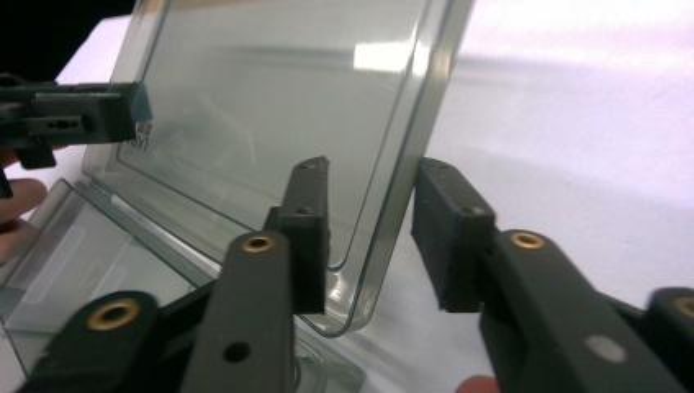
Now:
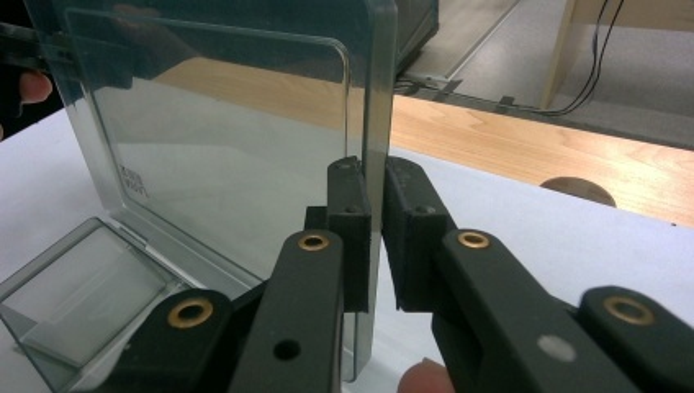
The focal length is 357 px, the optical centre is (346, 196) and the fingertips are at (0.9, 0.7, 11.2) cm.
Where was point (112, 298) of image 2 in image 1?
[95, 263]
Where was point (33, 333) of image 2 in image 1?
[17, 315]
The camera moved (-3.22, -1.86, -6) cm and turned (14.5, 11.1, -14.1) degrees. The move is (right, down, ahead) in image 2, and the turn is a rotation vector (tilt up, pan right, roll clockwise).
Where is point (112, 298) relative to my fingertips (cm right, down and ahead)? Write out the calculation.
In image 1: (95, 263)
Lens distortion: small
With the camera's turn undone = (95, 263) rotated by (-14.5, -11.1, 14.1) degrees = (-75, 293)
Parallax in x = -75 − 112 = -187 px
Pixels from centre = -75 − 346 = -421 px
Depth = (focal length × move right − pixels from centre × move ahead) / parallax = (357 × (-3.22) − (-421) × (-6)) / (-187) = (-1149.54 − 2526) / (-187) = -3675.54 / (-187) = 19.7 cm
Right of the camera ≈ -13.1 cm
Down from the camera ≈ 5.7 cm
Offset = (right, down, depth) − fingertips = (-13.1, 5.7, 19.7) − (0.9, 0.7, 11.2) = (-14.0, 5.0, 8.5) cm
Between the fingers? no
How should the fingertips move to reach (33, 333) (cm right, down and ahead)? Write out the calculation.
In image 1: (17, 315)
Lens distortion: small
With the camera's turn undone = (17, 315) rotated by (-14.5, -11.1, 14.1) degrees = (-238, 342)
Parallax in x = -238 − 33 = -271 px
Pixels from centre = -238 − 346 = -584 px
Depth = (focal length × move right − pixels from centre × move ahead) / parallax = (357 × (-3.22) − (-584) × (-6)) / (-271) = (-1149.54 − 3504) / (-271) = -4653.54 / (-271) = 17.2 cm
Right of the camera ≈ -15.2 cm
Down from the camera ≈ 6.7 cm
Offset = (right, down, depth) − fingertips = (-15.2, 6.7, 17.2) − (0.9, 0.7, 11.2) = (-16.1, 6.0, 6.0) cm
Between the fingers? no
